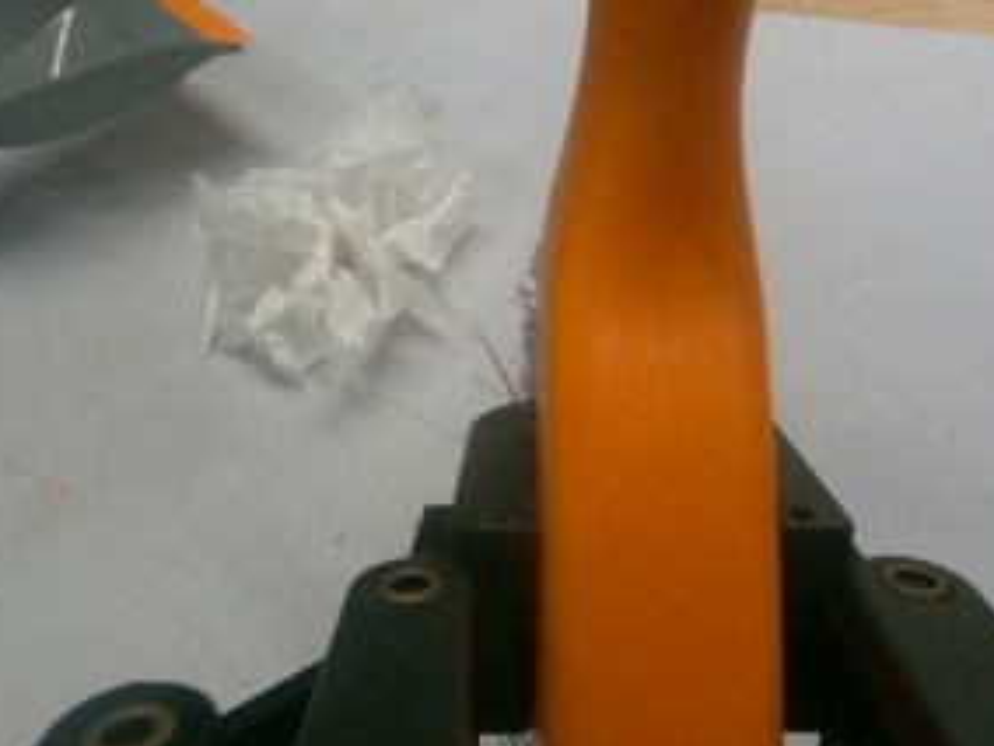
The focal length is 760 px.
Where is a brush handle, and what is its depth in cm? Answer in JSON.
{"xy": [659, 576], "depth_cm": 6.9}
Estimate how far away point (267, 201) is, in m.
0.26
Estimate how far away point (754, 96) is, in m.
0.34
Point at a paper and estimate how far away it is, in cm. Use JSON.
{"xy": [323, 236], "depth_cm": 27.5}
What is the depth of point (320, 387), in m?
0.27
